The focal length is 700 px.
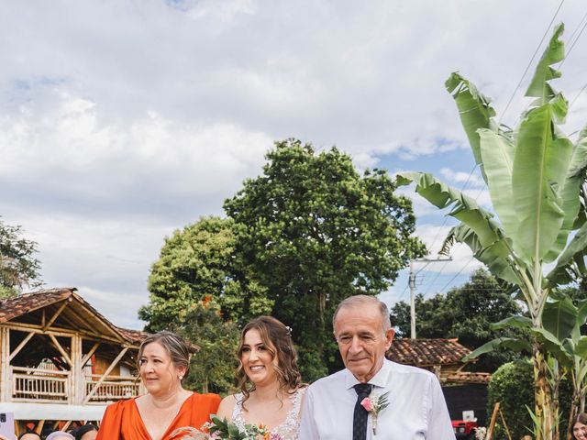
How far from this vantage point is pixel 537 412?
845 cm

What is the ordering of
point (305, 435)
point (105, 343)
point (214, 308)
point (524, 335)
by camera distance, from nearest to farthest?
1. point (305, 435)
2. point (105, 343)
3. point (214, 308)
4. point (524, 335)

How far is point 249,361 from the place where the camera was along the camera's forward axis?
4434 mm

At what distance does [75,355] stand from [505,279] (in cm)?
1528

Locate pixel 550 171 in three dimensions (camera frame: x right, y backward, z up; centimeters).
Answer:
(318, -867, 60)

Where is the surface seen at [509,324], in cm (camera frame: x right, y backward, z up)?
(291, -945, -142)

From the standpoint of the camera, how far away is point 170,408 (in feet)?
15.6

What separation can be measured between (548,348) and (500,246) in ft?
4.69

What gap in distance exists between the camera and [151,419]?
4.77 meters

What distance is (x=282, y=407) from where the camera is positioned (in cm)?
457

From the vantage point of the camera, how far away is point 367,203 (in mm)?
27562

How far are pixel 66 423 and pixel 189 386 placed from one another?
4.89 m

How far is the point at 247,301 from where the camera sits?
29.9 metres

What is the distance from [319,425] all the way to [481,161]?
25.0ft

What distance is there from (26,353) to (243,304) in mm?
9330

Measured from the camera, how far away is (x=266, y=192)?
28.4m

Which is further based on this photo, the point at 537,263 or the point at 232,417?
the point at 537,263

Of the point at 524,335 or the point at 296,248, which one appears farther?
the point at 524,335

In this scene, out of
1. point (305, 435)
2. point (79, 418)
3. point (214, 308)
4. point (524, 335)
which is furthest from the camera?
point (524, 335)

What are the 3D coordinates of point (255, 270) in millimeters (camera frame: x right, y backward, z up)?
(-1615, -29734, -2159)

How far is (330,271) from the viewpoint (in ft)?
89.7

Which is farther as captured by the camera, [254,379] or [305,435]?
[254,379]

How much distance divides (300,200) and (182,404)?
23417 millimetres
